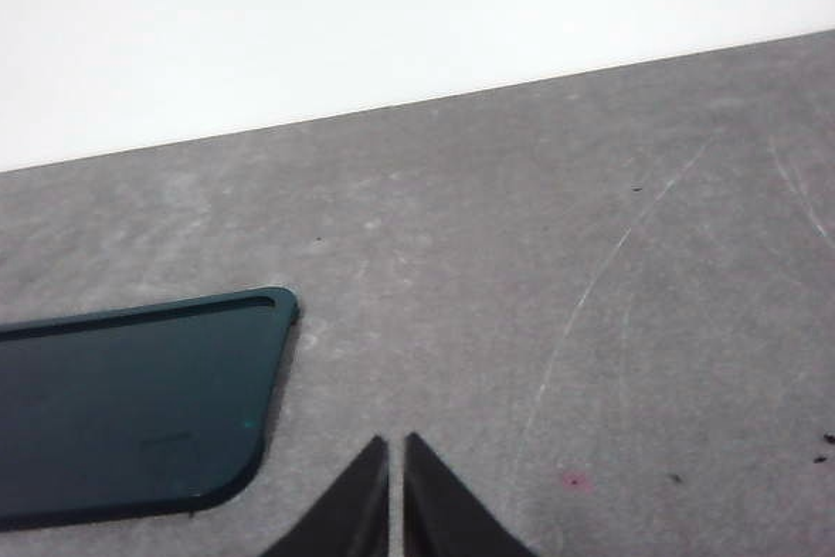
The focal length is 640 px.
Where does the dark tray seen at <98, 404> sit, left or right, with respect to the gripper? Left
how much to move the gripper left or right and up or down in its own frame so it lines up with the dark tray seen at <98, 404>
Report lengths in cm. 15.6 centimetres to the left / 10.1 centimetres down
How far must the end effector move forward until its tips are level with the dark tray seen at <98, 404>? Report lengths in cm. 19.3 centimetres
